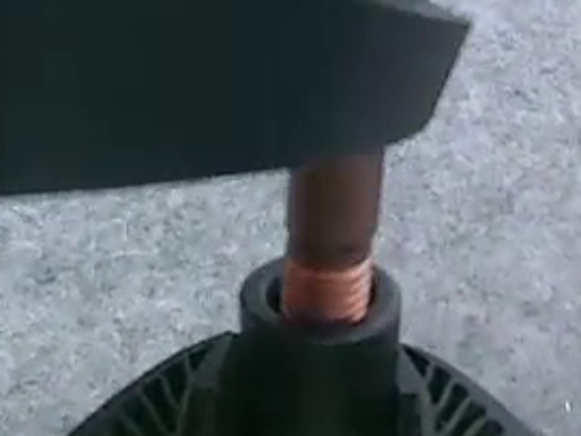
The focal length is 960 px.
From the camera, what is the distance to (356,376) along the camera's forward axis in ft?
0.350

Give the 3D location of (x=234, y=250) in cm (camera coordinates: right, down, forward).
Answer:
(-1.7, 1.0, 29.3)

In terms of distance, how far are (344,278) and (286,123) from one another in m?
0.031

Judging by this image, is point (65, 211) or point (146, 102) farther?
point (65, 211)

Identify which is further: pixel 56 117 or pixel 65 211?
pixel 65 211

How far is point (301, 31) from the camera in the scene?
7.3 centimetres

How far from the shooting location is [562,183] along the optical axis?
1.059 ft

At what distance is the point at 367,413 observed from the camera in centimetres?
11.1

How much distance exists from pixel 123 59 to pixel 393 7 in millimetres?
30

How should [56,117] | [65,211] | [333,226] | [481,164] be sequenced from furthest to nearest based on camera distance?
[481,164]
[65,211]
[333,226]
[56,117]

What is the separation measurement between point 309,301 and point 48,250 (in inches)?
7.68

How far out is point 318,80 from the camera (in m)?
0.077

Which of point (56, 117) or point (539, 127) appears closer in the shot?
point (56, 117)

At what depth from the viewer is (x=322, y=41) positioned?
76mm

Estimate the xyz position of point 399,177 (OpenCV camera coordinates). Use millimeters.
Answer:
(36, -13, 315)

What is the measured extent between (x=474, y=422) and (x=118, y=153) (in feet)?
0.199

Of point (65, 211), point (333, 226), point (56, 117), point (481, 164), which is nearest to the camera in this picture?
point (56, 117)

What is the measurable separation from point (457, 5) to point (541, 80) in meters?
0.047

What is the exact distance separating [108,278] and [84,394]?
1.44 inches

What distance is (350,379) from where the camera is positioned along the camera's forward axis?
10.6 cm

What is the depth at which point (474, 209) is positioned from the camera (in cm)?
31.2

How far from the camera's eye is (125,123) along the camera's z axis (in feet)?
0.209

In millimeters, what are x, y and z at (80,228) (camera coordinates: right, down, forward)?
(-61, 3, 291)
